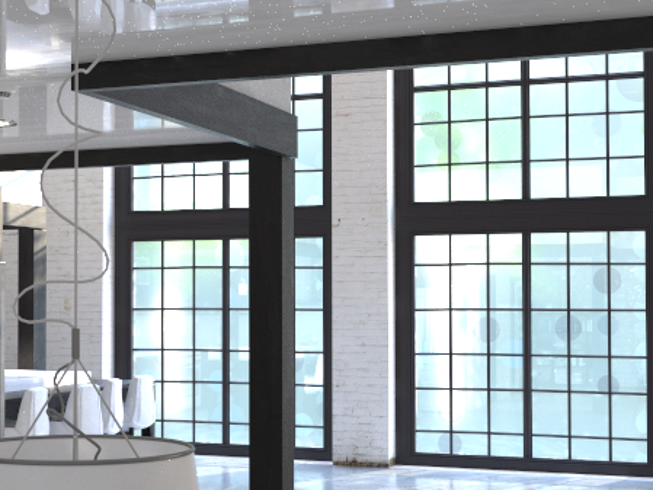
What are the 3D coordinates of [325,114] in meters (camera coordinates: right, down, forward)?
(-0.02, -1.29, 12.81)

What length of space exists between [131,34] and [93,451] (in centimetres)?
190

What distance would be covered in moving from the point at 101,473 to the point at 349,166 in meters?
10.9

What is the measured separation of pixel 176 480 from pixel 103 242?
11763 mm

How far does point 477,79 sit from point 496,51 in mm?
8957

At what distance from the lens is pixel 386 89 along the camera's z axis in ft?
40.6

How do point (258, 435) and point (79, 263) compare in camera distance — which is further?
point (79, 263)

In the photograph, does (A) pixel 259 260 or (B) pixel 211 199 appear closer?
(A) pixel 259 260

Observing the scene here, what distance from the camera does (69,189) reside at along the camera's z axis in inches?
526

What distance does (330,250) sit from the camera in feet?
41.8

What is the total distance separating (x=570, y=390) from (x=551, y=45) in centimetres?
885

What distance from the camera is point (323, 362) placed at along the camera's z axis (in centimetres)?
1271

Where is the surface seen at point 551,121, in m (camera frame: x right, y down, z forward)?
(2.07, -1.14, 12.20)

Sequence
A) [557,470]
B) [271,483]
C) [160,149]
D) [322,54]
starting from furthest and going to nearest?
[557,470] → [160,149] → [271,483] → [322,54]

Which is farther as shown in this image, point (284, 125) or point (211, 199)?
point (211, 199)

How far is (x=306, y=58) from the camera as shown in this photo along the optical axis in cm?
375

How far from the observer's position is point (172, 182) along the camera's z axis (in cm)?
1335

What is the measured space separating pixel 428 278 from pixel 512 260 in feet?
2.67

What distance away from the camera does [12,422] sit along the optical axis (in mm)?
9264

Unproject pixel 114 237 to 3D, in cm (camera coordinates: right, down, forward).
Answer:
(-224, -8, 1345)

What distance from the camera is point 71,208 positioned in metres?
13.3

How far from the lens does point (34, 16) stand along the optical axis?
10.9 ft

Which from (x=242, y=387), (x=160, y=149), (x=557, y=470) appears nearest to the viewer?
(x=160, y=149)
